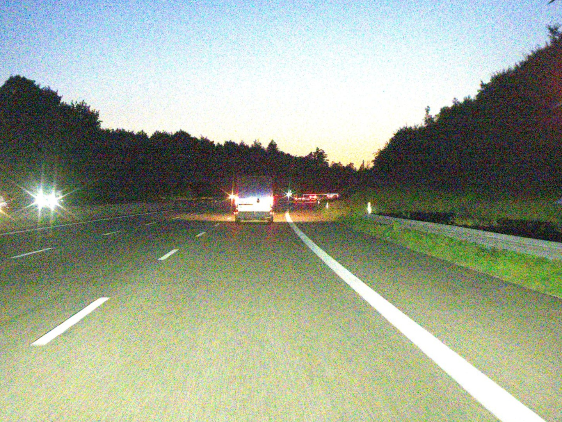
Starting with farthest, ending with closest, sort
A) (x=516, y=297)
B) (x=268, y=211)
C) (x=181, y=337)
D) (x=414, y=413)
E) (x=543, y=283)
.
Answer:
1. (x=268, y=211)
2. (x=543, y=283)
3. (x=516, y=297)
4. (x=181, y=337)
5. (x=414, y=413)

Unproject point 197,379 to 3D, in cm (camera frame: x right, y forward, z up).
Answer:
(-69, 1104, -139)

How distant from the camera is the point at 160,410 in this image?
31.1 ft

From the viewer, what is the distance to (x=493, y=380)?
1118 centimetres

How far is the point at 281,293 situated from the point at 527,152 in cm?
4852

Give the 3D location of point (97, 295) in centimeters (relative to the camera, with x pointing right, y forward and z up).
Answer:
(-268, 1950, -123)

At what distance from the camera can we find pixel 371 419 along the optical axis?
921cm

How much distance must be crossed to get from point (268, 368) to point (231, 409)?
2.28 m

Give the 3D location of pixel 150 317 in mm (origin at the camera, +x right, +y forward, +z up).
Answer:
(-1618, 16476, -1301)

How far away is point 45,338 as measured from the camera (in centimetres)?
1396

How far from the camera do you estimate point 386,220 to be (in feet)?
189

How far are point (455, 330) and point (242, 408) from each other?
6.25 meters

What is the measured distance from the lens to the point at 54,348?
13.1m

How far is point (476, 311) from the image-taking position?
1800 centimetres

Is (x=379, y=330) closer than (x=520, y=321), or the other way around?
(x=379, y=330)

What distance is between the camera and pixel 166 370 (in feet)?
37.8

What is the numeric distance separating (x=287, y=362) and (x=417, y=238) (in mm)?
29465

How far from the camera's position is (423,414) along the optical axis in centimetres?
936

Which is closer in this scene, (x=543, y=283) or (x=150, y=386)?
(x=150, y=386)

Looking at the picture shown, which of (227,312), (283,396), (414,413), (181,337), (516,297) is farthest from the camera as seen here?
(516,297)

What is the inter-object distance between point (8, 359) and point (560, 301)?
387 inches

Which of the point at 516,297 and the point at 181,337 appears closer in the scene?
the point at 181,337

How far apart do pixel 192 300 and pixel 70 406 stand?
9.50 meters
